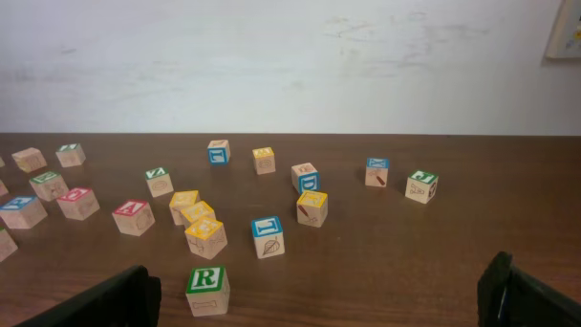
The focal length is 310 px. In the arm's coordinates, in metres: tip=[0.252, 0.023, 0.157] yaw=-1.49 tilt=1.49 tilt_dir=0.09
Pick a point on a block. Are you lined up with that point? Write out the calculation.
Block: at (206, 293)
Going straight down, the gripper lands: below the image
Error right in the image ≈ -0.092 m
Error up in the image ≈ 0.115 m
Image right, in the arm's axes = (cos(yaw), sin(yaw)) = (cos(-1.49), sin(-1.49)) = (0.081, -0.997)
Image up, in the arm's axes = (-sin(yaw), cos(yaw)) = (0.997, 0.081)
Move = error right · image right + error up · image up = -0.092 · (0.081, -0.997) + 0.115 · (0.997, 0.081) = (0.107, 0.101) m
Goal = tip + move = (0.252, 0.023) + (0.107, 0.101) = (0.359, 0.124) m
Length of the move = √(0.107² + 0.101²) = 0.147 m
Lined up (within 0.02 m)? 0.147 ≥ 0.02, so no
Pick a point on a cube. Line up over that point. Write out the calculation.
Cube: at (132, 215)
Going straight down, the gripper lands: below the image
Error right in the image ≈ -0.213 m
Error up in the image ≈ 0.226 m
Image right, in the arm's axes = (cos(yaw), sin(yaw)) = (cos(-1.49), sin(-1.49)) = (0.081, -0.997)
Image up, in the arm's axes = (-sin(yaw), cos(yaw)) = (0.997, 0.081)
Move = error right · image right + error up · image up = -0.213 · (0.081, -0.997) + 0.226 · (0.997, 0.081) = (0.208, 0.231) m
Goal = tip + move = (0.252, 0.023) + (0.208, 0.231) = (0.460, 0.254) m
Length of the move = √(0.208² + 0.231²) = 0.311 m
Lined up already (within 0.02 m)? 0.311 ≥ 0.02, so no
